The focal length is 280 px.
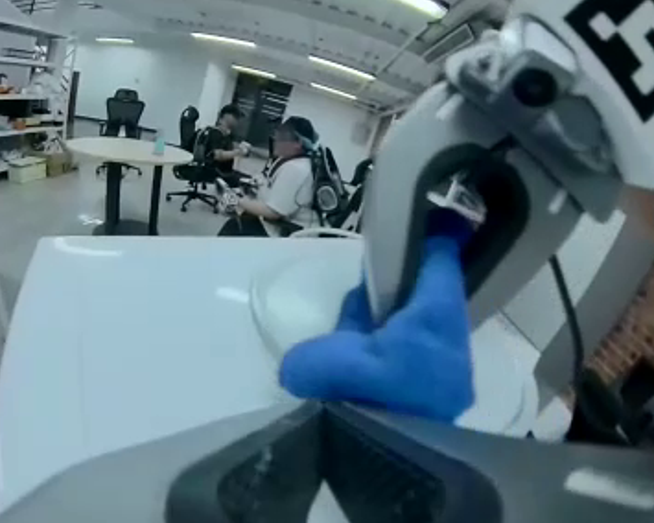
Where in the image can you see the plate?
(293, 299)

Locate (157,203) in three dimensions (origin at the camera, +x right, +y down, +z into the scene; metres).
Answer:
(-1.408, -0.491, 2.047)

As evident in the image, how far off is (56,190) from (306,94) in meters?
4.141

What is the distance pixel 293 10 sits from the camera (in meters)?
2.672

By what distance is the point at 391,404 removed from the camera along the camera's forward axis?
101mm

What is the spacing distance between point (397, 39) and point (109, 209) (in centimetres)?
368.6

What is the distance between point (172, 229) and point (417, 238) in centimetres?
280.2

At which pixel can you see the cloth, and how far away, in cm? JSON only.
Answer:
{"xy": [393, 350], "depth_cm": 10.2}

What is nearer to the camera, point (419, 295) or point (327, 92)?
point (419, 295)

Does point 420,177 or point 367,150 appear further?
point 367,150

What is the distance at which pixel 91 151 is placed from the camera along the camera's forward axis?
4.523ft

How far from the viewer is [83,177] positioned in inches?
107.74

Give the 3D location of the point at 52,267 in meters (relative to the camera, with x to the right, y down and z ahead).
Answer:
(-0.203, 0.004, 0.152)

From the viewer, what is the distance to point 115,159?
139.5 cm

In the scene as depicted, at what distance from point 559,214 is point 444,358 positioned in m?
0.094

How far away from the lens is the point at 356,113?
15.315 ft

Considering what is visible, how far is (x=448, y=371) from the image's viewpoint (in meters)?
0.099

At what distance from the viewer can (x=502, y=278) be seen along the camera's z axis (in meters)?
0.122
